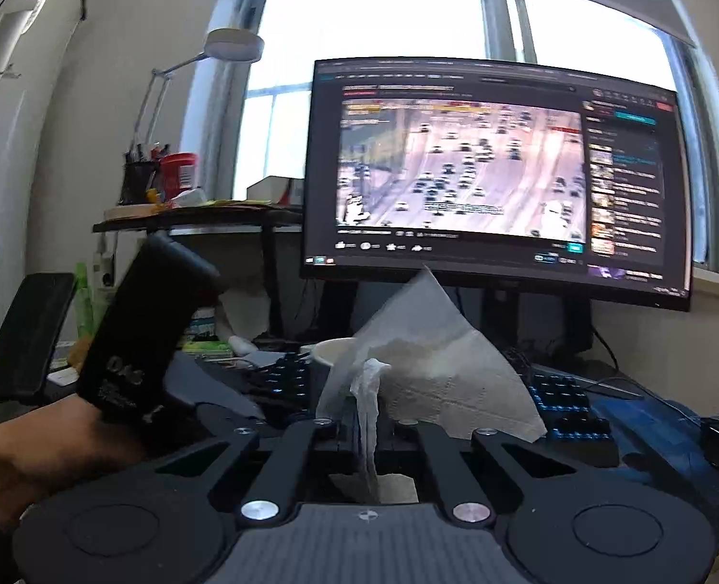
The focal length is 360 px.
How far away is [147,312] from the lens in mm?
148

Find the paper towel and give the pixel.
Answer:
(421,366)

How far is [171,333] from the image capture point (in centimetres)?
15.2

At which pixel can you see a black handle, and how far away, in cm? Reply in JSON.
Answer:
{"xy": [138, 337], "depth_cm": 14.8}

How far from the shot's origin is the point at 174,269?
0.150 meters

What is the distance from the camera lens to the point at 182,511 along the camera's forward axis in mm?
47

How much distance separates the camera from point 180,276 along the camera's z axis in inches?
5.95

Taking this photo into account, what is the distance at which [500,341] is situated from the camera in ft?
1.691

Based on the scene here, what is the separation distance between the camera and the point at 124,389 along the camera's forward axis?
148 mm
